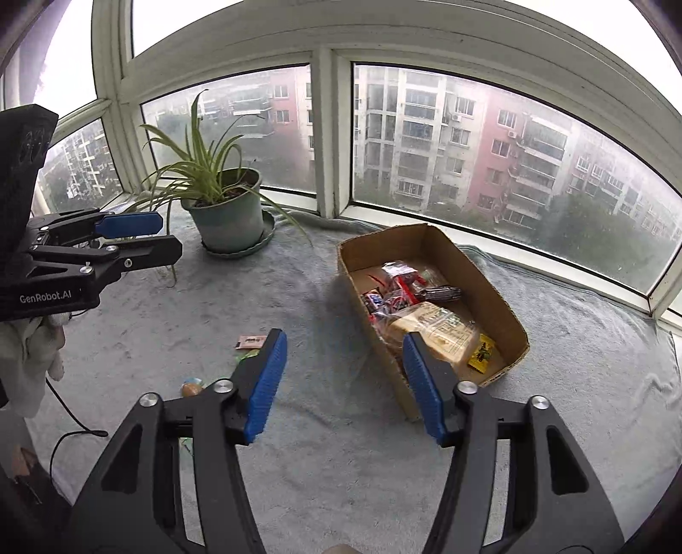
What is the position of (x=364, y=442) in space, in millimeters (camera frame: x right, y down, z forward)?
(24, 185, 235)

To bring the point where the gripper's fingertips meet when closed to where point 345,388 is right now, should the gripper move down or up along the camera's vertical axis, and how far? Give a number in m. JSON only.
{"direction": "down", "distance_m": 0.102}

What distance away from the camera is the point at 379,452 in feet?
0.742

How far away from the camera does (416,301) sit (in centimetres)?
33.3

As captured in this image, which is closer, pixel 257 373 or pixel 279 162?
pixel 257 373

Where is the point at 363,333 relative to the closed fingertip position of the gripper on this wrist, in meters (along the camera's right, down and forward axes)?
(0.027, 0.048, 0.207)

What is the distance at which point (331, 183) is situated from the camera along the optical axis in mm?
460

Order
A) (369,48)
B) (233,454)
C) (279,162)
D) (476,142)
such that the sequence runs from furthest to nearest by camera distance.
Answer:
1. (279,162)
2. (476,142)
3. (369,48)
4. (233,454)

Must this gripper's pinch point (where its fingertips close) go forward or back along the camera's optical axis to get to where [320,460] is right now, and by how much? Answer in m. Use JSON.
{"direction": "forward", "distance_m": 0.092}

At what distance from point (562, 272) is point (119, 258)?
0.626 meters

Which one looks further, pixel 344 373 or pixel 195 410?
pixel 344 373

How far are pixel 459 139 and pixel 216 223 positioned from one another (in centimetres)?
42.0

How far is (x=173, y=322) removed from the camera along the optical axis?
34.2 centimetres

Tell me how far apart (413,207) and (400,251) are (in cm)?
11.5

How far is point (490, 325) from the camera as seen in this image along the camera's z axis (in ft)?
1.025

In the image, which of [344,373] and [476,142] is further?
[476,142]

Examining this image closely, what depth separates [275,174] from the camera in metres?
0.552

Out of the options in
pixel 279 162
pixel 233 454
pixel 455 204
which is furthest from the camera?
pixel 279 162

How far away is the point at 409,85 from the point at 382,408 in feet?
1.495

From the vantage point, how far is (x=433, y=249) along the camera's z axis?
415 mm

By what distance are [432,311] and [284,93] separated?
45.5cm

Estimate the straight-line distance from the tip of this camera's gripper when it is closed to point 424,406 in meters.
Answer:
0.058

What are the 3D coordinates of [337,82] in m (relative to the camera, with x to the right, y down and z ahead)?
(-0.008, -0.289, 0.332)

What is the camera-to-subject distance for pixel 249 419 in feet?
0.218

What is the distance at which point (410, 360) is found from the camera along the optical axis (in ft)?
0.341

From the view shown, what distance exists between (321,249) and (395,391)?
0.275 metres

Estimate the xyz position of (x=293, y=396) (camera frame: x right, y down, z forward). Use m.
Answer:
(-0.057, 0.146, 0.274)
